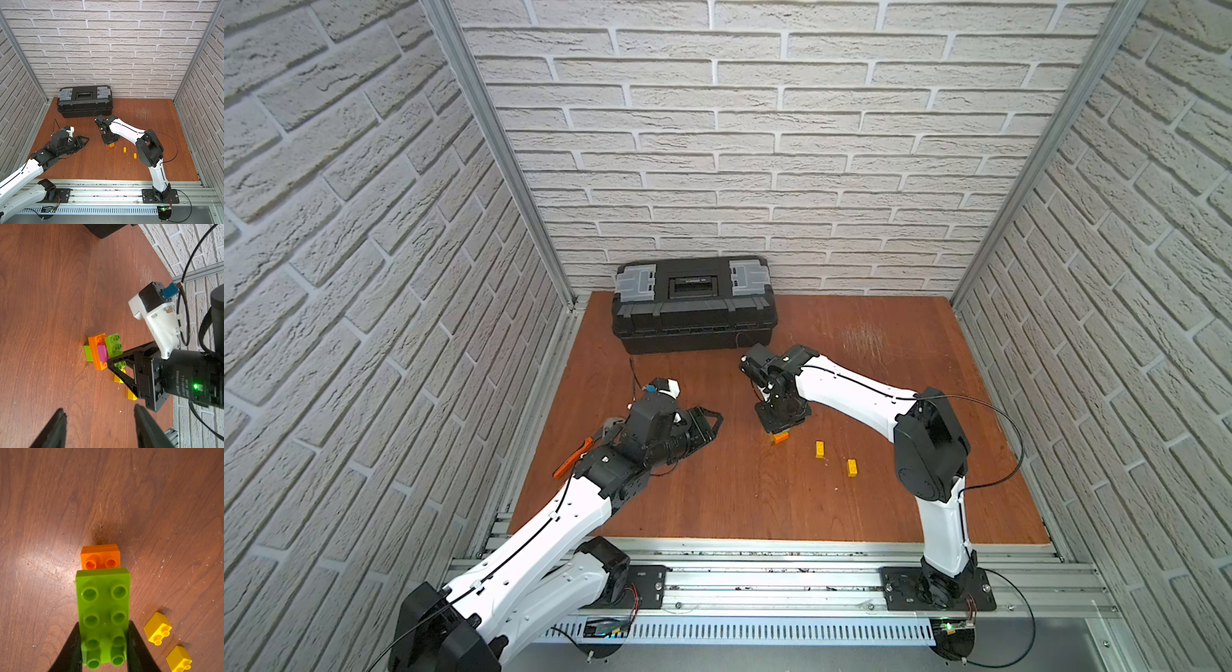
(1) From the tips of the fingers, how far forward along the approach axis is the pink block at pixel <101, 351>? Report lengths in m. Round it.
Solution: Still 0.17 metres.
